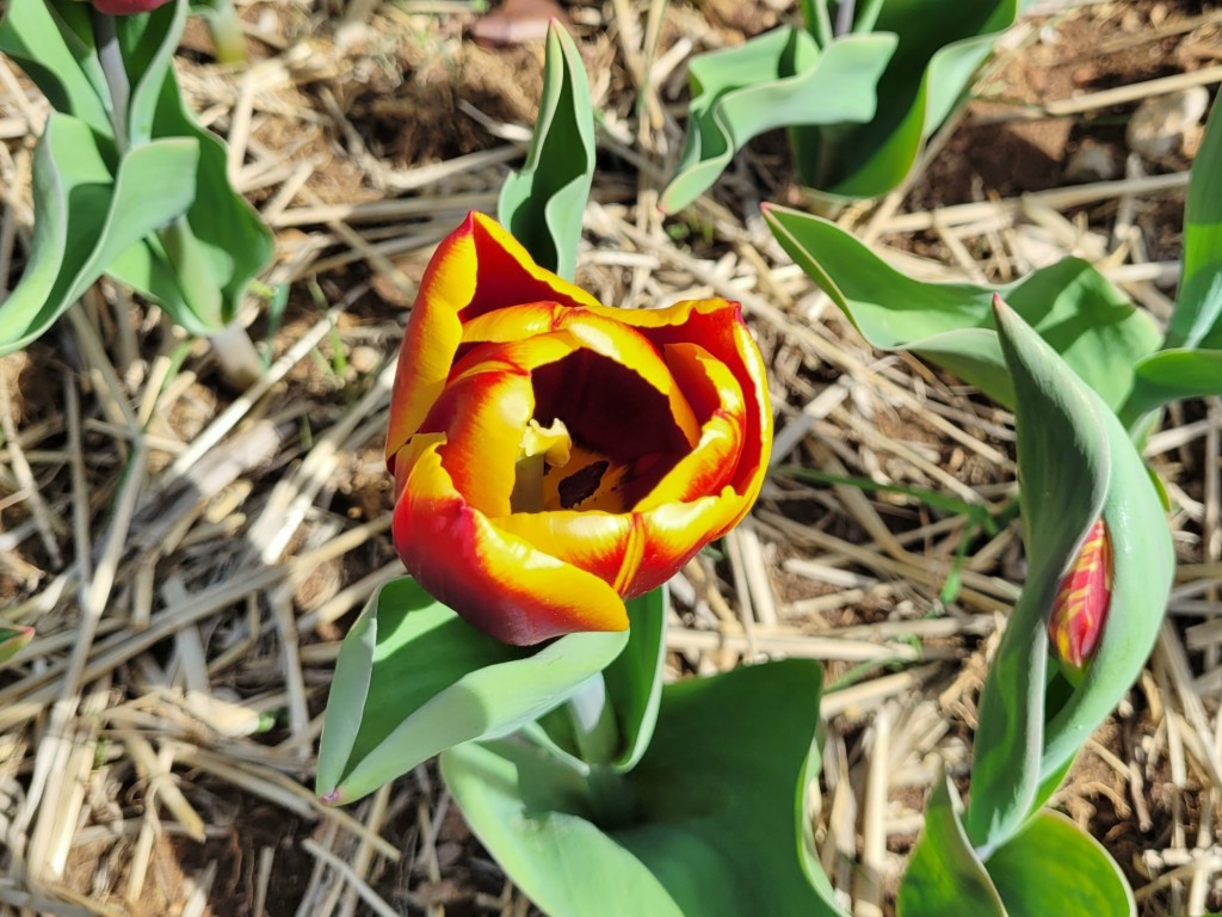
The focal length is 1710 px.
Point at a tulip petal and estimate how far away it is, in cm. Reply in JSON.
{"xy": [457, 301], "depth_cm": 26.8}
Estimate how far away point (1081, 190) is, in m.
0.49
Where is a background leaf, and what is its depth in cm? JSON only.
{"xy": [970, 312], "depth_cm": 36.4}
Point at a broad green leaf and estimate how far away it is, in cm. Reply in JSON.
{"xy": [1051, 549], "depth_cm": 28.6}
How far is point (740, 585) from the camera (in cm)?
42.7
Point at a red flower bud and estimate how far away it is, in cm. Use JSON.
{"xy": [1082, 604], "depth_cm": 29.5}
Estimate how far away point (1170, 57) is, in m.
0.52
